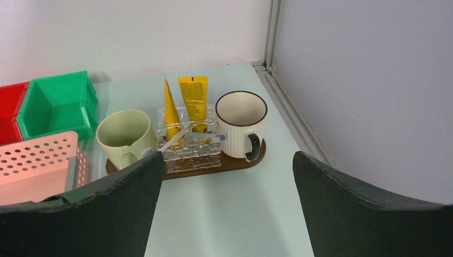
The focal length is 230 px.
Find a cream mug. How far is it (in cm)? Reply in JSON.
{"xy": [125, 131], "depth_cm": 41.6}
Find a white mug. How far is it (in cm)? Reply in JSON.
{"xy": [241, 107], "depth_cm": 43.5}
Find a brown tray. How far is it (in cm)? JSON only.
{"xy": [232, 163], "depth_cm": 43.5}
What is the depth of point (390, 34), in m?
0.33
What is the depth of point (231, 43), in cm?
70.8
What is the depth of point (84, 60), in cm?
63.4
